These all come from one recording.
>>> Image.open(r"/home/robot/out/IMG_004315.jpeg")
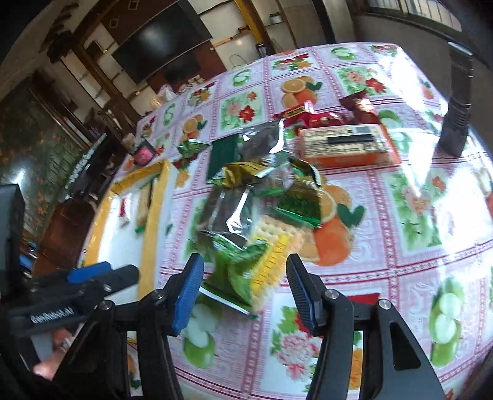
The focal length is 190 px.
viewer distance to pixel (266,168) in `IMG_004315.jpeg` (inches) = 8
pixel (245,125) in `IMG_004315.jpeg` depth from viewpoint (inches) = 12
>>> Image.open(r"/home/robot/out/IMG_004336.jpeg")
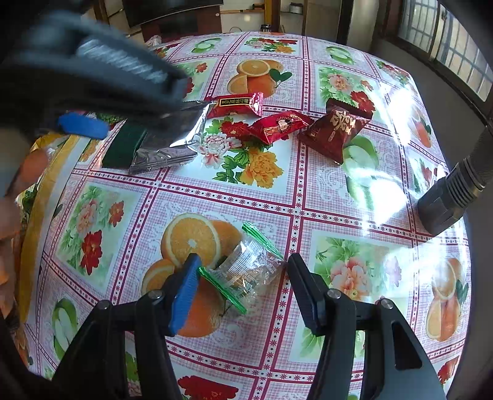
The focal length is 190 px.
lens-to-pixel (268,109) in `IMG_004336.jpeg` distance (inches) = 7
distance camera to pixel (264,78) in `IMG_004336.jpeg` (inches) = 8
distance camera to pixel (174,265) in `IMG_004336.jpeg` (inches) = 5
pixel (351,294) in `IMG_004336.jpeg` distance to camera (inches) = 4
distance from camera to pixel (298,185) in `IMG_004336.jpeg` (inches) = 6
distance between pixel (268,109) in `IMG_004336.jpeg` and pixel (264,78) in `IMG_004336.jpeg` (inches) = 2
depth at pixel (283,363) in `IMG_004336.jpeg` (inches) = 3
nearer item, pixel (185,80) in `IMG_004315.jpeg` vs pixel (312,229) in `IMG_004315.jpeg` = pixel (312,229) in `IMG_004315.jpeg`
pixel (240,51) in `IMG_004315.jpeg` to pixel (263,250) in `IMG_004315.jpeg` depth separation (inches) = 59
